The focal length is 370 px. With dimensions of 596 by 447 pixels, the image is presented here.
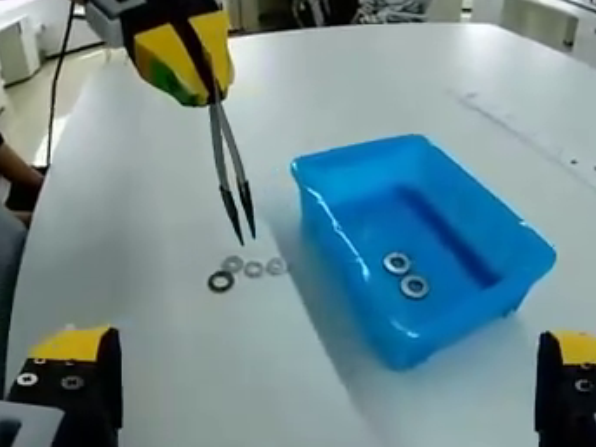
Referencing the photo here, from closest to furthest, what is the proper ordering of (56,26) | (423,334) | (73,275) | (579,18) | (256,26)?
(423,334), (73,275), (579,18), (256,26), (56,26)

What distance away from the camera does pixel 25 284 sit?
24.6cm

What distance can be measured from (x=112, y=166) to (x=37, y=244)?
0.130m

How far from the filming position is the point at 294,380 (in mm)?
200

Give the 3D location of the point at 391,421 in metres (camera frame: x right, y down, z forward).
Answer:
(0.048, 0.111, 0.177)

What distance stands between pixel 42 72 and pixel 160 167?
435.2cm

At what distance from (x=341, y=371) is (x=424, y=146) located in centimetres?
19.5

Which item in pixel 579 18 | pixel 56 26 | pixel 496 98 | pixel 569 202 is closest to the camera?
pixel 569 202

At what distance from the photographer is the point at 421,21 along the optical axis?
6.422 feet

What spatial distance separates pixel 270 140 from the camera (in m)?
0.403

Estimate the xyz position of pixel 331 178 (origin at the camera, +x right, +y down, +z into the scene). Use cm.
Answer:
(2.6, -3.6, 29.2)

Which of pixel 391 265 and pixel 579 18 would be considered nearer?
pixel 391 265

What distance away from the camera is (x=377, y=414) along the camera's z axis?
181 mm

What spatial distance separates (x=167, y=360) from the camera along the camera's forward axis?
209 millimetres

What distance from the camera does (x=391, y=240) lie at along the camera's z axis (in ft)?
0.910

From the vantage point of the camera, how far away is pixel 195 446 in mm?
169

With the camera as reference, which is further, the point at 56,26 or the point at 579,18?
the point at 56,26

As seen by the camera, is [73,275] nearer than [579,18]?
Yes

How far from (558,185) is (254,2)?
289.4 cm

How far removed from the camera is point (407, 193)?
0.316m

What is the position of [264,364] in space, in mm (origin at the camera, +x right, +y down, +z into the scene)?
(-21, 85, 209)

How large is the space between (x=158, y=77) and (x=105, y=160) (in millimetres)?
273

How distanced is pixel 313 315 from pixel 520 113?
1.422ft
